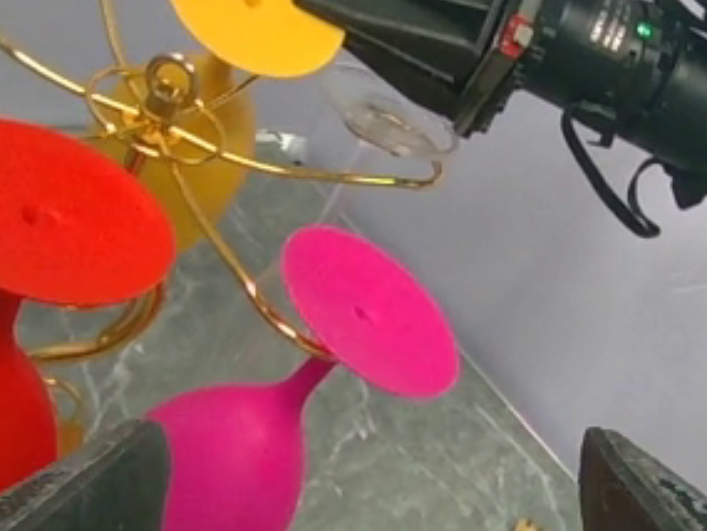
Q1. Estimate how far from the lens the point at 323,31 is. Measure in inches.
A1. 15.8 inches

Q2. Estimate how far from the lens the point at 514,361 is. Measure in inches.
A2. 39.3 inches

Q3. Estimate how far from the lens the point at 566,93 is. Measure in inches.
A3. 16.7 inches

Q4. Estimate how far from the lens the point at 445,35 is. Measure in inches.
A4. 15.6 inches

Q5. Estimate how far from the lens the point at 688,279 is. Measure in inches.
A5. 34.1 inches

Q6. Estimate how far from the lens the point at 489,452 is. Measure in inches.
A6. 34.3 inches

